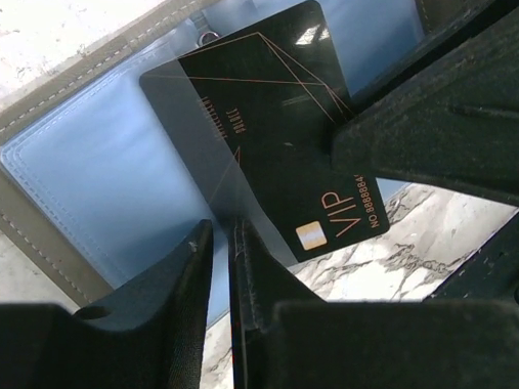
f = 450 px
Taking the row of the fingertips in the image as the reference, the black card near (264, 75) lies above it.
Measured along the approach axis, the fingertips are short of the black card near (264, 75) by 0.9 inches.
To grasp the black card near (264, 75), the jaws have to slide right.
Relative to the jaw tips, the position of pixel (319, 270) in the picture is lower.
